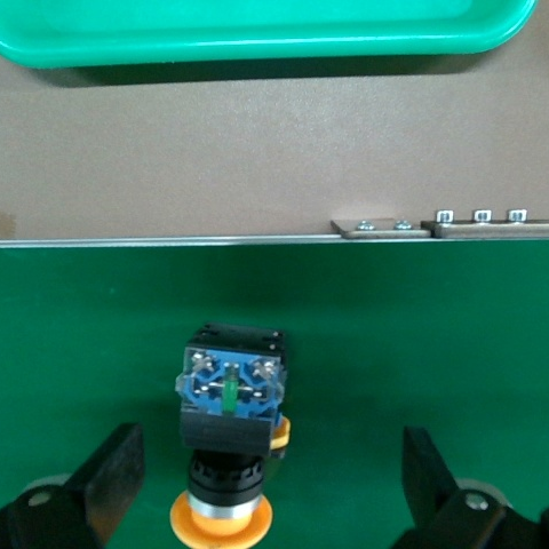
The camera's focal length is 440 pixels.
Ignoring sideways offset, the shallow green plastic tray located at (x=37, y=33) is ahead of the fingertips along the gripper's axis by 0.063 m.
The off-center distance of the shallow green plastic tray located at (x=37, y=33) from the gripper centerline is 0.115 m to the left.
